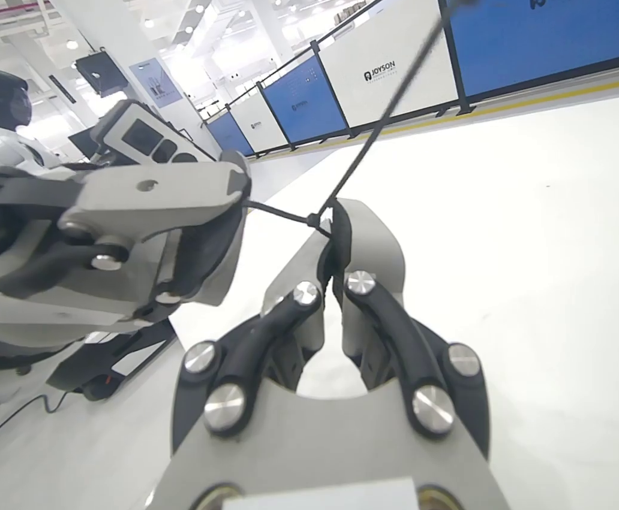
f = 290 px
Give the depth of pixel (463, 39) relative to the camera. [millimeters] 1776
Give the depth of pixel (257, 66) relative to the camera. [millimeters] 6623
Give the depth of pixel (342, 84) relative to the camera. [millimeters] 2765
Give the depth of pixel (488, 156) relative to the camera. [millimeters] 351
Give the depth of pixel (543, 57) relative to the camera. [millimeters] 1556
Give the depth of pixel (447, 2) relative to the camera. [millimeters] 1677
